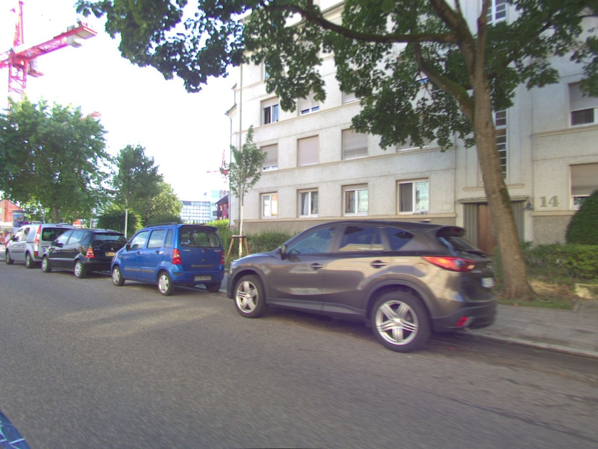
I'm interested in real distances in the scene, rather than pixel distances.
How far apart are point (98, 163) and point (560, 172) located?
89.9 ft

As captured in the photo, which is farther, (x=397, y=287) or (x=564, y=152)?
(x=564, y=152)

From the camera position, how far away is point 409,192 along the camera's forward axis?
1869 cm

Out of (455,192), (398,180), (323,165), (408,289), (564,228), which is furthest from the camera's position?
(323,165)

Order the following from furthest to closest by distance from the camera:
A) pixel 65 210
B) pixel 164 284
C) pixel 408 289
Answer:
pixel 65 210, pixel 164 284, pixel 408 289

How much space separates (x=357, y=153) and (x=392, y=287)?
1635 centimetres

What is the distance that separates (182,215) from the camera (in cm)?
4699

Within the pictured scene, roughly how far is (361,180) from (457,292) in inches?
620

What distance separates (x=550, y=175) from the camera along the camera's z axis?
1477 cm

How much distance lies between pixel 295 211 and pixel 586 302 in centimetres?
1579

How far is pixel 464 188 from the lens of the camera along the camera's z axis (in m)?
16.8

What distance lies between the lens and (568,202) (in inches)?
568

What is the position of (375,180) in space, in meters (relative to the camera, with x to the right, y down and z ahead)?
(3.92, -2.21, 19.32)

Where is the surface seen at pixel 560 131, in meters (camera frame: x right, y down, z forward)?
(9.93, -3.44, 14.65)

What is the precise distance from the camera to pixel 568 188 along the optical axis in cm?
1442

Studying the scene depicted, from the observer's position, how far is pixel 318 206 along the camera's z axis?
70.5ft

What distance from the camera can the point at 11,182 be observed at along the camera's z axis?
22837mm

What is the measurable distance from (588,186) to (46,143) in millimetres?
29743

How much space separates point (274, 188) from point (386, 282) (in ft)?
63.5

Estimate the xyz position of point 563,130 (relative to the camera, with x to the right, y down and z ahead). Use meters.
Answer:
(10.01, -3.44, 14.57)

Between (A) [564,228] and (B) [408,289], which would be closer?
(B) [408,289]

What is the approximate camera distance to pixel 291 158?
22.9 meters
